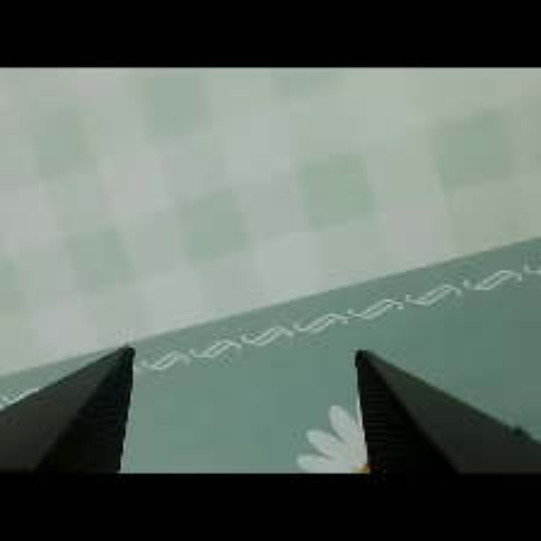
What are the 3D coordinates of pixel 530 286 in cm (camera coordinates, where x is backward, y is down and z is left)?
(-33.8, 0.4, -16.2)

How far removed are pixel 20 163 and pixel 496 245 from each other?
29.5 cm

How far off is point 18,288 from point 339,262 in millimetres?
210

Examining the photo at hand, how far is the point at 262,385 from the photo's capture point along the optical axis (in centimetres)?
37.2

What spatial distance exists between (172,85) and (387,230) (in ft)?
0.505

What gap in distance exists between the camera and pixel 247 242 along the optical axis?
1.169ft

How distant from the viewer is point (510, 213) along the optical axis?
332 millimetres

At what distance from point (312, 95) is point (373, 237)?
0.090 meters

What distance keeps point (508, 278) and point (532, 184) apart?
0.055 metres

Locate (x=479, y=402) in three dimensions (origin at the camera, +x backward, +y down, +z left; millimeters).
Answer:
(-354, 75, -139)

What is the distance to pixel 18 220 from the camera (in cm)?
37.4

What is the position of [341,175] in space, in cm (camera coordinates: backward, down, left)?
(-34.1, -6.2, -5.3)

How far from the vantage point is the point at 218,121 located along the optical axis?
1.132ft

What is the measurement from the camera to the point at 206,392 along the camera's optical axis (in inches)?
14.89

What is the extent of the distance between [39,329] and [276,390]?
0.162 m

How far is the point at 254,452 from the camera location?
1.245ft

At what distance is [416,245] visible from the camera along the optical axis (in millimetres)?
342

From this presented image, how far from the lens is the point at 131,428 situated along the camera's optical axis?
1.273ft
